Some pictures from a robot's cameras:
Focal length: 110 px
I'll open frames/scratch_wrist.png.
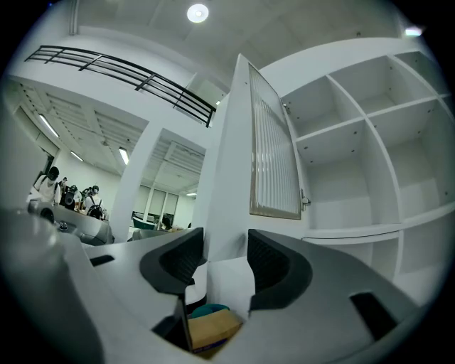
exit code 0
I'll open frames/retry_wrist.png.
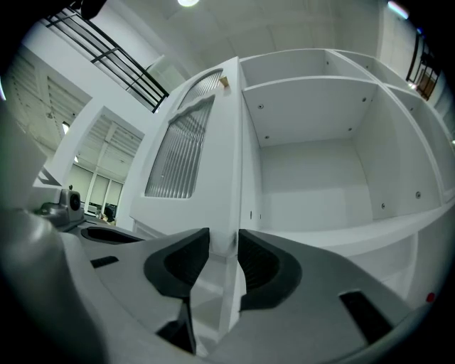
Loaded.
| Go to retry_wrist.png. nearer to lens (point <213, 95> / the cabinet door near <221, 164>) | the cabinet door near <221, 164> |
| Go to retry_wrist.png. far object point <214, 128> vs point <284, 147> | point <284, 147> |
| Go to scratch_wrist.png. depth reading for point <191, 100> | 202 cm |
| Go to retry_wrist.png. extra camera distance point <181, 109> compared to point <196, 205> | 15 cm |
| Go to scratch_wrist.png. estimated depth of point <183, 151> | 215 cm |
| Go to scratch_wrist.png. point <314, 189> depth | 42 cm |
